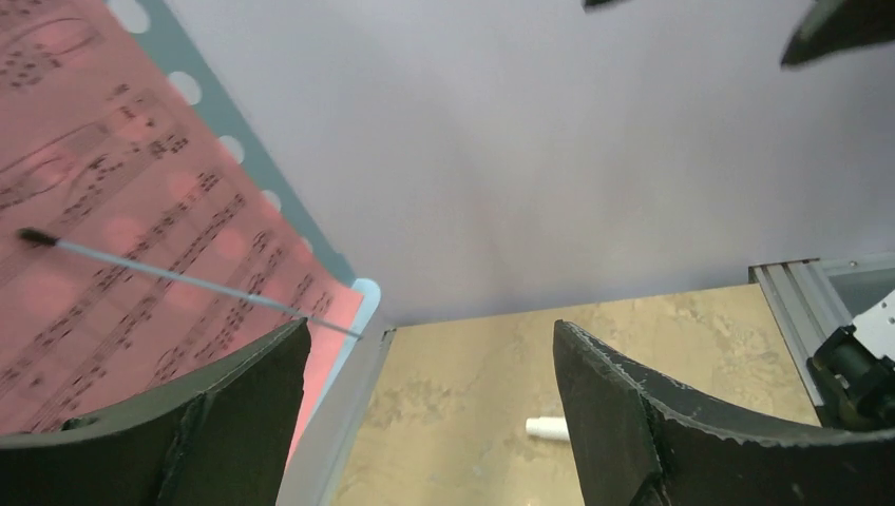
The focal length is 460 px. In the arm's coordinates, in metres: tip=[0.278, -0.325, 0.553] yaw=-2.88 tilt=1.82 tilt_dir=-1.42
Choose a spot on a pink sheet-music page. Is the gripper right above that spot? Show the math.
Pink sheet-music page: pixel (122, 178)
Going straight down, the gripper lands: below the image
Offset right in the image ≈ -0.152 m
Offset up in the image ≈ 0.111 m
Image right, in the arm's axes = (cos(yaw), sin(yaw)) = (cos(-2.88), sin(-2.88)) = (-0.966, -0.259)
Image up, in the arm's axes = (-sin(yaw), cos(yaw)) = (0.259, -0.966)
Move = offset right · image right + offset up · image up = -0.152 · (-0.966, -0.259) + 0.111 · (0.259, -0.966) = (0.176, -0.068) m
Target = tip + move = (0.278, -0.325) + (0.176, -0.068) = (0.454, -0.393) m
Length of the move = √(0.176² + (-0.068)²) = 0.189 m
Lined up (within 0.02 m)? 0.189 ≥ 0.02, so no
